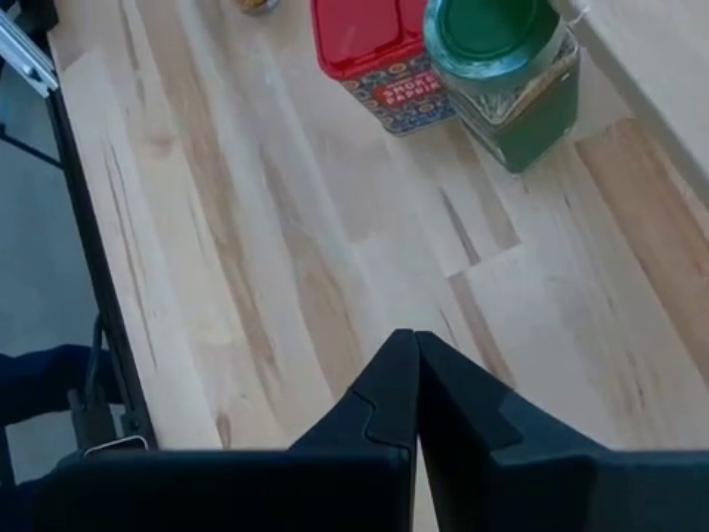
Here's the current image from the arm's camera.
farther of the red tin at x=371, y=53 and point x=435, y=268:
point x=435, y=268
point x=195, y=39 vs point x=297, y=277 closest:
point x=297, y=277
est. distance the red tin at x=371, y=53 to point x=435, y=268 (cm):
11.5
